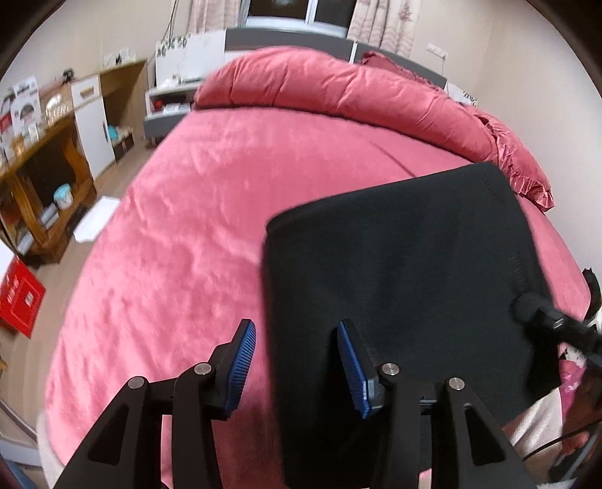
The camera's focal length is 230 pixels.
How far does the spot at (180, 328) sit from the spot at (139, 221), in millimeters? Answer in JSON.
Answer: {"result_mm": 177}
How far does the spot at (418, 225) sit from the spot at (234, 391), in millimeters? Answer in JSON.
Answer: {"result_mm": 159}
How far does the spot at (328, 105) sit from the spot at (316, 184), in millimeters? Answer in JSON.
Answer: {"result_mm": 413}
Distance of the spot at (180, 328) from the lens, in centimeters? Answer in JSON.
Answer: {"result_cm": 18.4}
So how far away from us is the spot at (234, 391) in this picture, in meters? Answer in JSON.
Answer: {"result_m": 0.074}
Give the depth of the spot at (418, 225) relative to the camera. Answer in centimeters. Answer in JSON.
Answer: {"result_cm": 15.4}
